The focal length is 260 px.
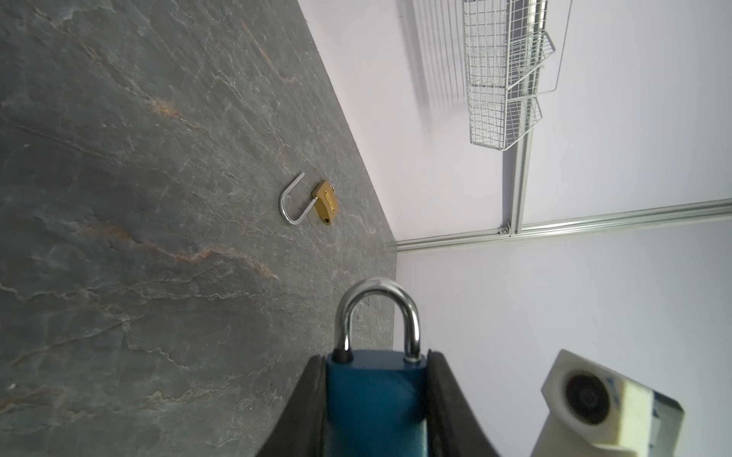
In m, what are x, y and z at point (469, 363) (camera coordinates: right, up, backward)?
(0.262, -0.345, -0.685)

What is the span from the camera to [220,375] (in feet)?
0.73

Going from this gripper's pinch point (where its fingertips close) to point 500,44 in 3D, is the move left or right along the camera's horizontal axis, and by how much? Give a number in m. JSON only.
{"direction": "right", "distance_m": 0.239}

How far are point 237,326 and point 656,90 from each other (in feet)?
2.73

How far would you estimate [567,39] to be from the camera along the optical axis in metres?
0.47

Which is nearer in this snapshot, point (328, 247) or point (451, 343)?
point (328, 247)

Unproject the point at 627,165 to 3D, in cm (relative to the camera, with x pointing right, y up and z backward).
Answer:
(64.9, 14.0, -64.9)

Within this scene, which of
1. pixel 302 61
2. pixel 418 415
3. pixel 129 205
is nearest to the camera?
pixel 418 415

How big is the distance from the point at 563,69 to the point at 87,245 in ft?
2.33

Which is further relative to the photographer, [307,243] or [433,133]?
[433,133]

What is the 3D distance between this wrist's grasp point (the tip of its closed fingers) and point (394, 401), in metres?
0.02

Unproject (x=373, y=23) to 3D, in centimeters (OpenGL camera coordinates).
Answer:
(0.5, 35.8, -48.6)

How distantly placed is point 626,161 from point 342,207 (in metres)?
0.71

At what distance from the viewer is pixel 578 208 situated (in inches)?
30.10

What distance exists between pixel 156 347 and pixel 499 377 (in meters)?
0.72

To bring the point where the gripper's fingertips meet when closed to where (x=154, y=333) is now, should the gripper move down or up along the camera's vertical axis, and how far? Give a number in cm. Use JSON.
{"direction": "down", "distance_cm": 2.0}

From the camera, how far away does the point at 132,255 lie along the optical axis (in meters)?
0.17

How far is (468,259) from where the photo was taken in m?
0.86

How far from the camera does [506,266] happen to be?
0.81 meters

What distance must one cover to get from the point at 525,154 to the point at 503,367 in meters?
0.51

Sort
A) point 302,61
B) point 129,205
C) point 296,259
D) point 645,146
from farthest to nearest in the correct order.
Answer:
point 645,146, point 302,61, point 296,259, point 129,205

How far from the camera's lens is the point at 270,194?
12.28 inches

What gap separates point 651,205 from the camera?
2.407ft

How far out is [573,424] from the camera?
125 millimetres

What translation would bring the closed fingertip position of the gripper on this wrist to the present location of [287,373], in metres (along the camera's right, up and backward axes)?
(-0.096, -0.112, -0.207)

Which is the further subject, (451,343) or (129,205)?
(451,343)

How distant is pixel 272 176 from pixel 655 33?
0.69 meters
